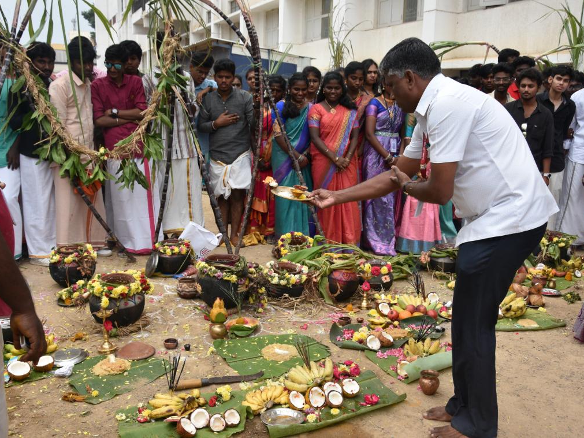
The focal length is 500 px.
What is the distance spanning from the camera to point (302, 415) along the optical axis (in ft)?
8.86

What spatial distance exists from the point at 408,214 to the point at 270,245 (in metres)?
1.78

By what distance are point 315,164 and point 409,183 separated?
12.0 feet

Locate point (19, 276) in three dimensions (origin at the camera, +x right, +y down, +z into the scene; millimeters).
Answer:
(-881, 186, 1641)

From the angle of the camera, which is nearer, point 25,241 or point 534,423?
point 534,423

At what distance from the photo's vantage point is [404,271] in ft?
17.1

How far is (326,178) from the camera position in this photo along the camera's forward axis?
6.00 metres

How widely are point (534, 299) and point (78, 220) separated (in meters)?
4.84

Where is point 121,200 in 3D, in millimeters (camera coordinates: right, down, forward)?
(-1966, -217, 5825)

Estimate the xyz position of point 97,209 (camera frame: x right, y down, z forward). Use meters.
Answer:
(-2.25, -0.11, 5.86)

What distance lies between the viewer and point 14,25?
15.5 feet

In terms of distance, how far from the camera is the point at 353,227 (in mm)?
6053

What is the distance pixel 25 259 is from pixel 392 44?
11340 mm

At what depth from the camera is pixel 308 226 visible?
637 cm

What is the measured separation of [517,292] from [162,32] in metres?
4.28

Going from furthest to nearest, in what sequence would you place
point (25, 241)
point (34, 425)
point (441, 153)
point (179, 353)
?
point (25, 241) > point (179, 353) > point (34, 425) > point (441, 153)

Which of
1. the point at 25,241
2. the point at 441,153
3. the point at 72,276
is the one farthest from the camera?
the point at 25,241

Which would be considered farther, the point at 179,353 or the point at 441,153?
the point at 179,353

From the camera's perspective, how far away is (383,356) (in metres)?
3.45

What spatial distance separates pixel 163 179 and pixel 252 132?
124cm

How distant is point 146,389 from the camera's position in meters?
3.01

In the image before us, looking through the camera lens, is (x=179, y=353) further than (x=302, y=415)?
Yes

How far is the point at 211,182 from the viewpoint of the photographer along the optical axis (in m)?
6.23
